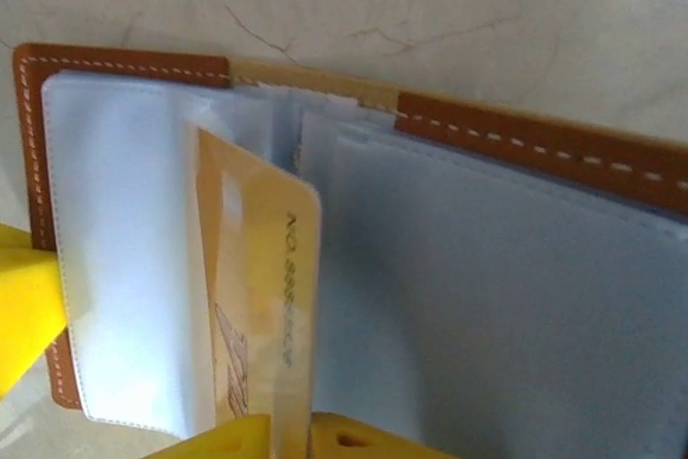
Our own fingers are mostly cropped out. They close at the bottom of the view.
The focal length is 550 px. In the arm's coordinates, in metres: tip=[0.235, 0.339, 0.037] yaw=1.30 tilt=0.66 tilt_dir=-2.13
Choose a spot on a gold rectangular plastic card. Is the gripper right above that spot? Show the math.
Gold rectangular plastic card: pixel (258, 307)
Spot straight below the gripper: (288, 444)
Gap right in the image ≈ -0.003 m
Gap up in the image ≈ 0.025 m
Image right, in the arm's axes = (cos(yaw), sin(yaw)) = (cos(1.30), sin(1.30)) = (0.267, 0.964)
Image up, in the arm's axes = (-sin(yaw), cos(yaw)) = (-0.964, 0.267)
Move = gap right × image right + gap up × image up = -0.003 × (0.267, 0.964) + 0.025 × (-0.964, 0.267) = (-0.025, 0.004) m
Target = tip + move = (0.235, 0.339) + (-0.025, 0.004) = (0.210, 0.343) m
Distance to move = √((-0.025)² + 0.004²) = 0.025 m
Lined up (within 0.02 m)? 0.025 ≥ 0.02, so no
